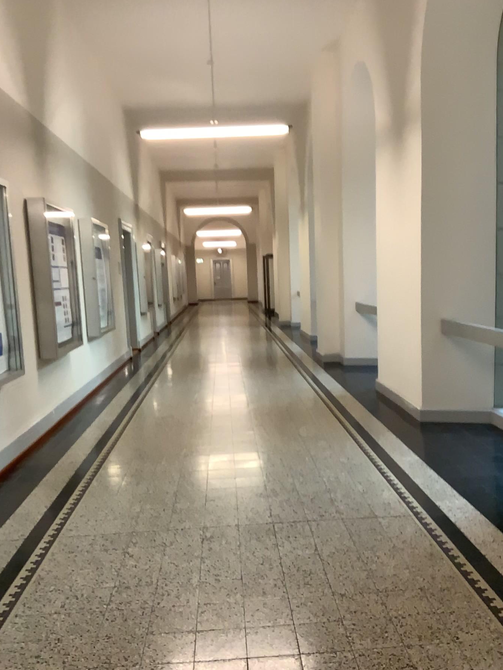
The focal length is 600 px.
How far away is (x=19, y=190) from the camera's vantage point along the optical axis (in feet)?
15.5

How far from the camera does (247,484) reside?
4.06 m

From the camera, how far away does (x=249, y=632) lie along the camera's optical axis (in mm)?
2396

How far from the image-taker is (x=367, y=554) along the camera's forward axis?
3.00 m

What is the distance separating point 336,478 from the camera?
4082 millimetres

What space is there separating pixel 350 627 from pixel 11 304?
3.45 meters

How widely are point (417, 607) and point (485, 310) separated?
9.42 feet

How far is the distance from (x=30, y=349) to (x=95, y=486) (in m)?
1.39

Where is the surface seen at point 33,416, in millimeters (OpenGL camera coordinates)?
(-1787, -674, -4937)

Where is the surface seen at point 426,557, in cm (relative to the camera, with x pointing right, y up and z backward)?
(86, -110, -294)

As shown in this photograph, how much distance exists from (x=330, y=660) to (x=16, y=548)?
6.08 ft

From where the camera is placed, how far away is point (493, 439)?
4702mm

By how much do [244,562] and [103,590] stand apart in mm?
678

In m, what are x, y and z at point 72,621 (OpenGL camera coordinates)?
(-0.75, -1.21, -2.53)

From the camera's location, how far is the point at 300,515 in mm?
3518

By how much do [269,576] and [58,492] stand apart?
1859 mm

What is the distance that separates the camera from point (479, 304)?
4.79m

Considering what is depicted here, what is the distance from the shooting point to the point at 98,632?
244 cm
